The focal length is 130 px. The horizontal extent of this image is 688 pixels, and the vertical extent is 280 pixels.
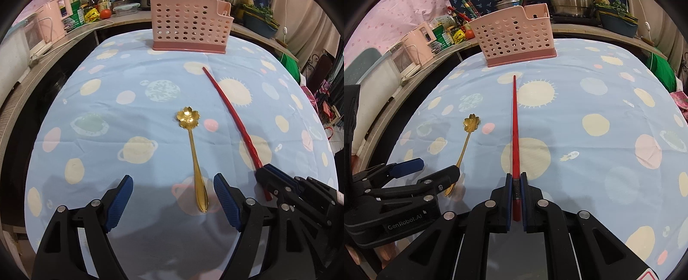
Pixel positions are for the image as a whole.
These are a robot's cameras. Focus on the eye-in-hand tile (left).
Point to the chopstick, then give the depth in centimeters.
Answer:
[234,116], 16.8 centimeters

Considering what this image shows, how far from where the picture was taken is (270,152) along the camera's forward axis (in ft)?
0.477

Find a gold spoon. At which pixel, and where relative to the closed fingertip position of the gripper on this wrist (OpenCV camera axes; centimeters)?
(194, 155), offset (2.5, -1.8, 1.3)

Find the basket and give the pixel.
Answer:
(189, 23)

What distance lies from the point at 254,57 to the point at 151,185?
16.52 inches

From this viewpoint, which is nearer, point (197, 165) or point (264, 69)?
point (197, 165)

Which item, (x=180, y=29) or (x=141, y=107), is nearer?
(x=141, y=107)

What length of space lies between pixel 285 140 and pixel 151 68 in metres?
0.262

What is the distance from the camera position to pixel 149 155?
5.59 inches

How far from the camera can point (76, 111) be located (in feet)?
0.558

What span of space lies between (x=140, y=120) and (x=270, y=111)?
21.1 cm

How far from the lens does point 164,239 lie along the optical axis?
0.101 meters

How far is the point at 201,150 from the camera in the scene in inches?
5.76

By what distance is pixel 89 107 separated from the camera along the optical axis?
17.3cm

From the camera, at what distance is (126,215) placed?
0.111 metres

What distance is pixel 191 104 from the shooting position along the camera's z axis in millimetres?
177

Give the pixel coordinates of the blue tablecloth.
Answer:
(128, 90)

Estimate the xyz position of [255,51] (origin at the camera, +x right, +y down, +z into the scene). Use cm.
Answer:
(29.2, -30.9, 31.6)

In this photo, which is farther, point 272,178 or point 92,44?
point 92,44

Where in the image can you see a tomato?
(105,14)

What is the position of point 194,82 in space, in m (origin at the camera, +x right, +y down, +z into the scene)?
(0.036, -0.092, 0.198)

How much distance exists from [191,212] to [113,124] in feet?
0.458
